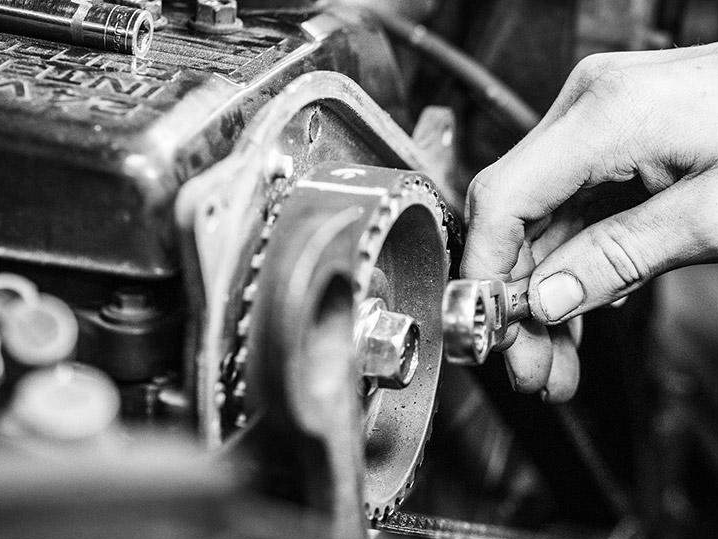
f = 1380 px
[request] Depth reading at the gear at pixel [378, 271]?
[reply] ~0.449 m
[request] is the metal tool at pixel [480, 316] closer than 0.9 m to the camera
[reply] yes
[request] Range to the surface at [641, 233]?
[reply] ~0.479 m
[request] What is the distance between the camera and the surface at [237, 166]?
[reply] ~0.395 m
